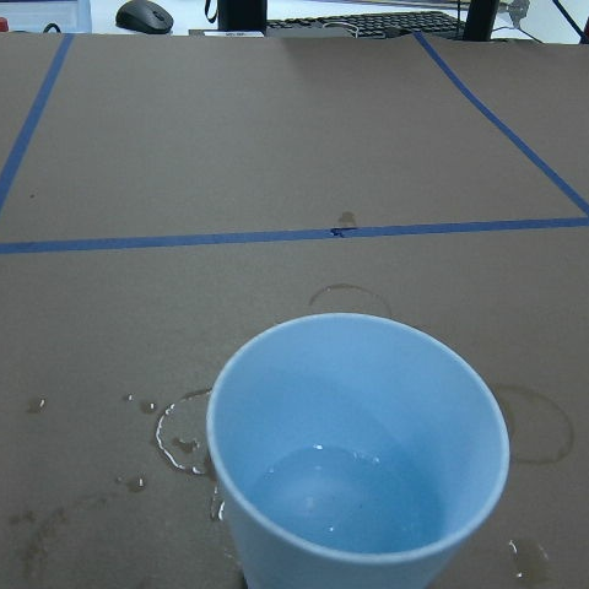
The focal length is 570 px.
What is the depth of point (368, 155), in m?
0.442
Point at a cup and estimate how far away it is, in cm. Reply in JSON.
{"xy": [358, 438], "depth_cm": 19.8}
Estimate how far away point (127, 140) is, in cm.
43.3
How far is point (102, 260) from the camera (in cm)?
32.0
